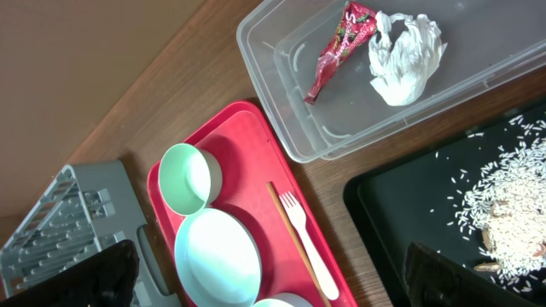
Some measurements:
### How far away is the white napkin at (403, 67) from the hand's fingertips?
approximately 280 millimeters

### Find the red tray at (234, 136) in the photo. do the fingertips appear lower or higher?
lower

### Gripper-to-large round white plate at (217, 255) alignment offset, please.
left 94 millimeters / down 289 millimeters

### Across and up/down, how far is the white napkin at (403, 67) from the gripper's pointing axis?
right 142 millimeters / up 31 millimeters

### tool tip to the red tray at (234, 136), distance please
approximately 373 millimeters

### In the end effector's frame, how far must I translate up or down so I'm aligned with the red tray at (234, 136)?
down 95 millimeters

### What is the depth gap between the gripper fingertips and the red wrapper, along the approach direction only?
approximately 303 millimeters

